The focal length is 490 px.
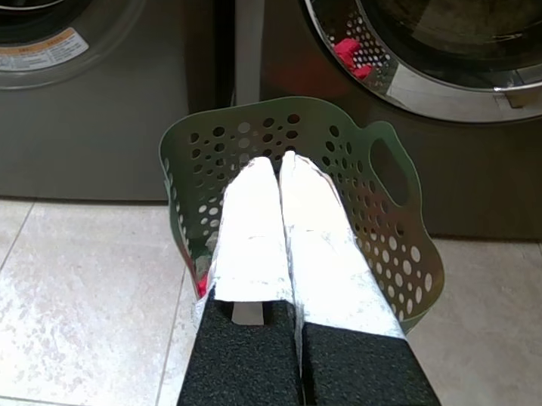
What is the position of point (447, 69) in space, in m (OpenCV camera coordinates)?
(0.232, -0.179, 0.670)

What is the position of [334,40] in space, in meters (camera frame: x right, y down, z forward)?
(0.081, -0.214, 0.649)

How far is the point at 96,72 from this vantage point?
720 millimetres

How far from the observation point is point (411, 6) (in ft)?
2.02

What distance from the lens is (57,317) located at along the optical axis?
2.598 ft

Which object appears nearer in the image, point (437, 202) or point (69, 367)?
point (69, 367)

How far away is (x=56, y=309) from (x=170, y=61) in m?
0.45

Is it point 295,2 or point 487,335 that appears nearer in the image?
point 295,2

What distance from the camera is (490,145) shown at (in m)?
0.77

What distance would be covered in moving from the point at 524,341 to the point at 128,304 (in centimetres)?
64.8

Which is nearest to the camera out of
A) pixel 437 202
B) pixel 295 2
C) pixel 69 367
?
pixel 295 2

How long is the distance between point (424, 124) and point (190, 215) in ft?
1.24

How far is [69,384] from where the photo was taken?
0.72 m

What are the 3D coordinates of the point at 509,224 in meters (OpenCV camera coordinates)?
(0.422, 0.037, 0.913)

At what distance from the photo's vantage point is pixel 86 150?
0.84 metres

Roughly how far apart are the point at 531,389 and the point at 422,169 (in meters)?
0.37

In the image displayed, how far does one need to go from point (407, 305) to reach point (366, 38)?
343 mm

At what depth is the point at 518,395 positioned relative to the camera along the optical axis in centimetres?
77.2

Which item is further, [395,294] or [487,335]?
[487,335]

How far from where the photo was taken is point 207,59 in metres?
0.73

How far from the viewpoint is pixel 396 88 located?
2.256ft

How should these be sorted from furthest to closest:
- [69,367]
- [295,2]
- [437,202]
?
[437,202] > [69,367] > [295,2]

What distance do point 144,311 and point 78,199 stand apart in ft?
0.90
